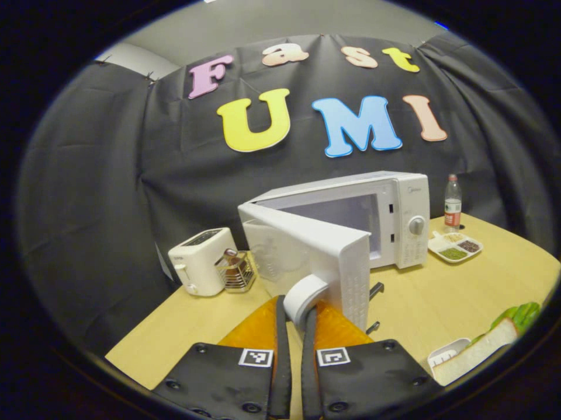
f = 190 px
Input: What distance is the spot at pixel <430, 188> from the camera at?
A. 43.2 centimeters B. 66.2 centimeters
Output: B
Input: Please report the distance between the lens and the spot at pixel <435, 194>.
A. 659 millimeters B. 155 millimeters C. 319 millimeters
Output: A
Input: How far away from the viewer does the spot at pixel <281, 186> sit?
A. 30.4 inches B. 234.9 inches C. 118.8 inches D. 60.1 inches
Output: A
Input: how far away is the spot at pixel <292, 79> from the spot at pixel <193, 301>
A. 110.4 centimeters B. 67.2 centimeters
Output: A
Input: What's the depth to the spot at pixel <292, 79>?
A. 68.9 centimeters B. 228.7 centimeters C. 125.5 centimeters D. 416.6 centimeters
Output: A
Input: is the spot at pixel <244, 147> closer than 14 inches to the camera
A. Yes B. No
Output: B
